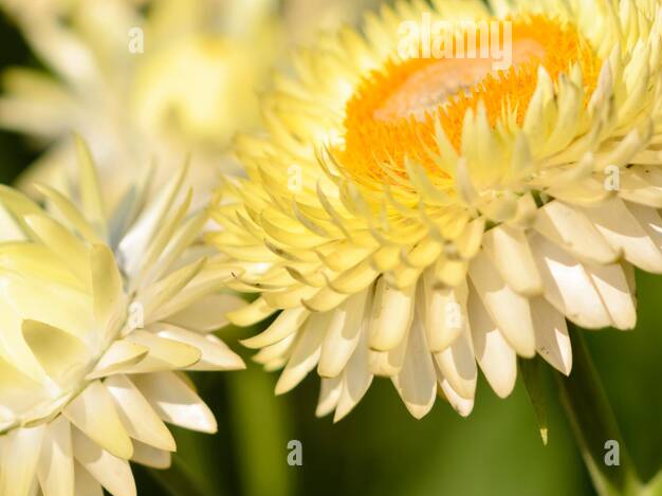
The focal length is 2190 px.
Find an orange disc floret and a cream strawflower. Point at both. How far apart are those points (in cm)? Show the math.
Orange disc floret: pixel (456, 88), depth ~ 17.9 cm
Cream strawflower: pixel (484, 177), depth ~ 16.4 cm
Difference across the image ~ 0.7 cm
Depth difference = 17.9 - 16.4 = 1.5 cm
Straight-line distance = sqrt(difference across the image**2 + depth difference**2) = sqrt(0.7**2 + 1.5**2) = 1.7 cm
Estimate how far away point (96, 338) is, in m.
0.17
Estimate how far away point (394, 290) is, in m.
0.16
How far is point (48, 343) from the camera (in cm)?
17.2
